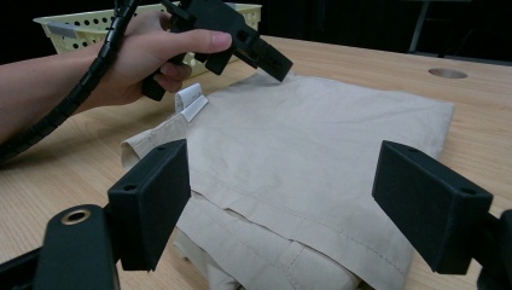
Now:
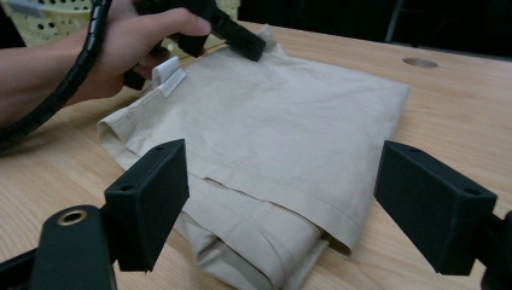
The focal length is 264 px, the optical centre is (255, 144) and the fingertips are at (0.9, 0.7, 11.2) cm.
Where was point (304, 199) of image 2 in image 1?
[335, 239]
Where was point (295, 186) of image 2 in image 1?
[324, 223]
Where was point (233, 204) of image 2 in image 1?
[258, 244]
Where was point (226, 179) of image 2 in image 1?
[249, 211]
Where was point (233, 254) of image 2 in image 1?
out of view
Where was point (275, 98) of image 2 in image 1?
[302, 119]
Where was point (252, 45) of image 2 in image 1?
[279, 65]
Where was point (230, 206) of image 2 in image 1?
[254, 245]
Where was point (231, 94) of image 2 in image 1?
[255, 116]
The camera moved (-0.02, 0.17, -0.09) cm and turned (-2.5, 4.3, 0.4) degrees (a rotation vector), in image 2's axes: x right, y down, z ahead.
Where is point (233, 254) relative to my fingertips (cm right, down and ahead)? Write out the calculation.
In image 1: out of view, so can't triangulate
Depth by eye ≈ 11.7 cm
Right of the camera = (x - centre x) · depth / focal length = (233 - 255) · 11.7 / 264 = -1.0 cm
Down from the camera = (y - centre y) · depth / focal length = (254 - 144) · 11.7 / 264 = 4.9 cm
From the fingertips = (right, down, depth) - fingertips = (-1.0, 4.9, 11.7) - (0.9, 0.7, 11.2) = (-1.9, 4.2, 0.5) cm
Between the fingers? no
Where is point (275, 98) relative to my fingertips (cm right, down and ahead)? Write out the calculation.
In image 1: (302, 119)
Lens distortion: small
With the camera's turn undone = (302, 119) rotated by (2.5, -4.3, -0.4) degrees = (282, 107)
Parallax in y = 107 - 98 = 9 px, too small to triangulate
Depth by eye ≈ 23.2 cm
Right of the camera = (x - centre x) · depth / focal length = (275 - 255) · 23.2 / 264 = 1.8 cm
Down from the camera = (y - centre y) · depth / focal length = (98 - 144) · 23.2 / 264 = -4.0 cm
From the fingertips = (right, down, depth) - fingertips = (1.8, -4.0, 23.2) - (0.9, 0.7, 11.2) = (0.9, -4.7, 12.0) cm
Between the fingers? no
